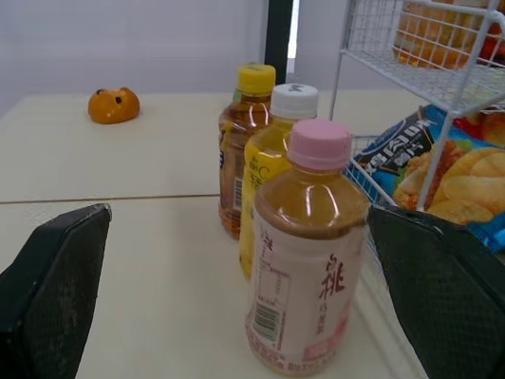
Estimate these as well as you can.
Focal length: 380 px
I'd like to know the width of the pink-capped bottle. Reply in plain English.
The pink-capped bottle: about 58 millimeters.
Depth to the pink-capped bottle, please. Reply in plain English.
I'd estimate 196 millimeters.
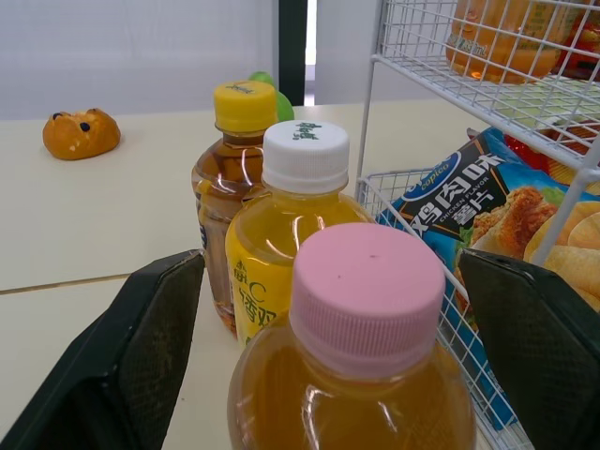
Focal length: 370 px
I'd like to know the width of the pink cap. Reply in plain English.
The pink cap: about 28 millimeters.
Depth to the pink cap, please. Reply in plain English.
I'd estimate 67 millimeters.
